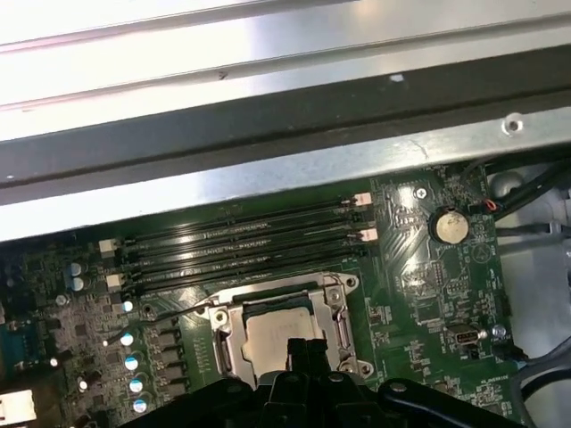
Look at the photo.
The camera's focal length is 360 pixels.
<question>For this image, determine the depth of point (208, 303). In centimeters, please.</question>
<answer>approx. 21.6 centimeters</answer>
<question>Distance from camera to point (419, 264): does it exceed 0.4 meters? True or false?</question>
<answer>false</answer>
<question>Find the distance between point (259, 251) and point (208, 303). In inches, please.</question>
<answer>approx. 1.8 inches</answer>
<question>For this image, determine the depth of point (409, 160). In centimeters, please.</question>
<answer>approx. 6.9 centimeters</answer>
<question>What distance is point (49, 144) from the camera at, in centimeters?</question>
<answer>approx. 6.5 centimeters</answer>
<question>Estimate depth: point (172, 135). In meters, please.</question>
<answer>approx. 0.066 meters</answer>
